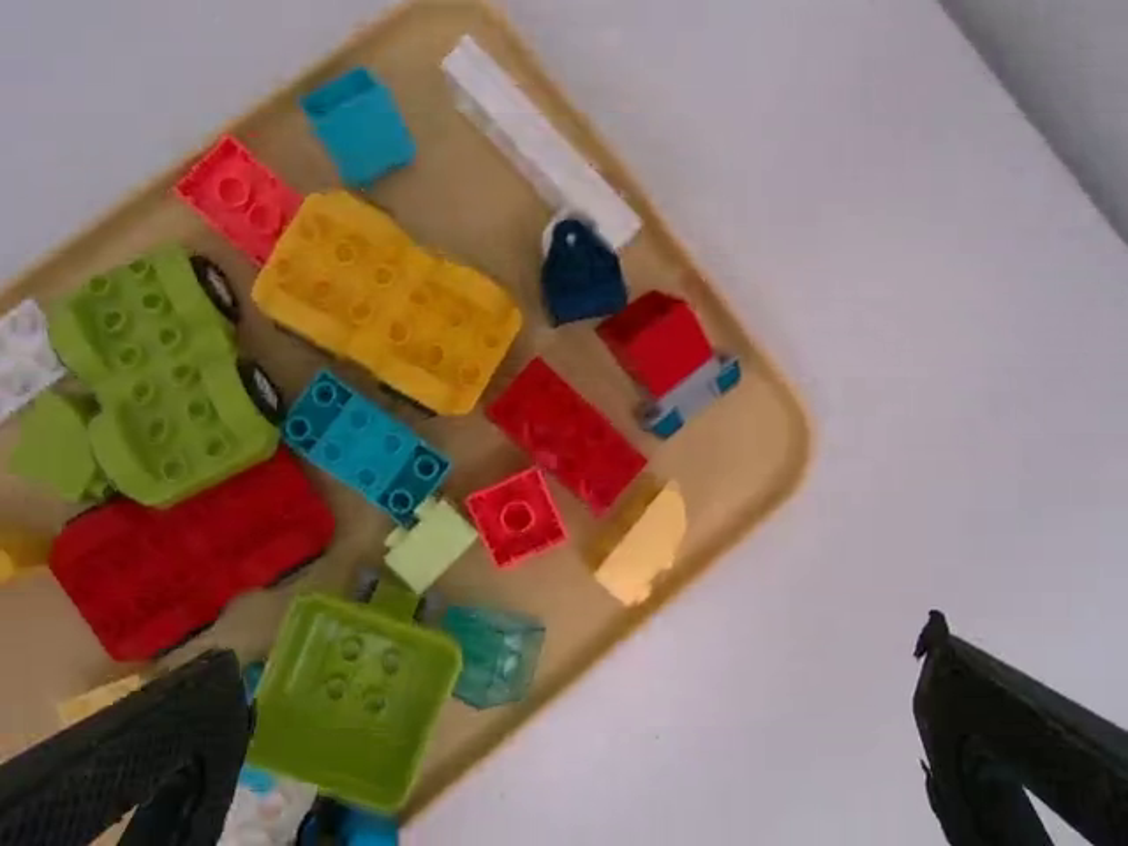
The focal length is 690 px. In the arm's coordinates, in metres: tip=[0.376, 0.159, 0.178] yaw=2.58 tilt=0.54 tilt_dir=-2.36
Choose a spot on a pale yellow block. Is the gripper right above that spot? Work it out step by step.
Pale yellow block: pixel (631, 550)
Spot straight below the gripper: (522, 547)
Gap right in the image ≈ 0.043 m
Gap up in the image ≈ -0.001 m
Image right, in the arm's axes = (cos(yaw), sin(yaw)) = (cos(2.58), sin(2.58)) = (-0.846, 0.533)
Image up, in the arm's axes = (-sin(yaw), cos(yaw)) = (-0.533, -0.846)
Move = gap right * image right + gap up * image up = 0.043 * (-0.846, 0.533) + (-0.001) * (-0.533, -0.846) = (-0.036, 0.024) m
New position = tip + move = (0.376, 0.159) + (-0.036, 0.024) = (0.340, 0.183) m
Length of the move = sqrt((-0.036)^2 + 0.024^2) = 0.043 m
Lined up (within 0.02 m)? 0.043 >= 0.02, so no
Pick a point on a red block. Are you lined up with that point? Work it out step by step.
Red block: pixel (550, 422)
Spot straight below the gripper: (522, 547)
Gap right in the image ≈ 0.012 m
Gap up in the image ≈ 0.050 m
Image right, in the arm's axes = (cos(yaw), sin(yaw)) = (cos(2.58), sin(2.58)) = (-0.846, 0.533)
Image up, in the arm's axes = (-sin(yaw), cos(yaw)) = (-0.533, -0.846)
Move = gap right * image right + gap up * image up = 0.012 * (-0.846, 0.533) + 0.050 * (-0.533, -0.846) = (-0.037, -0.036) m
New position = tip + move = (0.376, 0.159) + (-0.037, -0.036) = (0.339, 0.123) m
Length of the move = sqrt((-0.037)^2 + (-0.036)^2) = 0.052 m
Lined up (within 0.02 m)? 0.052 >= 0.02, so no
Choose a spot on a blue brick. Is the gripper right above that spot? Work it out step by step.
Blue brick: pixel (355, 115)
Spot straight below the gripper: (522, 547)
Gap right in the image ≈ -0.065 m
Gap up in the image ≈ 0.172 m
Image right, in the arm's axes = (cos(yaw), sin(yaw)) = (cos(2.58), sin(2.58)) = (-0.846, 0.533)
Image up, in the arm's axes = (-sin(yaw), cos(yaw)) = (-0.533, -0.846)
Move = gap right * image right + gap up * image up = -0.065 * (-0.846, 0.533) + 0.172 * (-0.533, -0.846) = (-0.037, -0.180) m
New position = tip + move = (0.376, 0.159) + (-0.037, -0.180) = (0.339, -0.021) m
Length of the move = sqrt((-0.037)^2 + (-0.180)^2) = 0.184 m
Lined up (within 0.02 m)? 0.184 >= 0.02, so no
